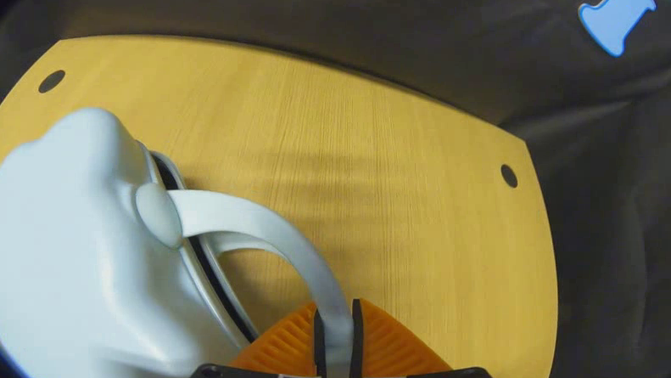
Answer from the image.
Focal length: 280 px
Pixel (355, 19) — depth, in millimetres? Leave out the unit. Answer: 317
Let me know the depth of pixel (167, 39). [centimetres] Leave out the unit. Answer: 33.1
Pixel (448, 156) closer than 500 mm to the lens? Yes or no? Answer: yes
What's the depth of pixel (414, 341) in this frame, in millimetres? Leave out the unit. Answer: 94
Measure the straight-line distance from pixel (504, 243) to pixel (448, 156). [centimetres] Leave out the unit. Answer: 19.4
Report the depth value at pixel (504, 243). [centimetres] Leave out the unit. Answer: 38.5
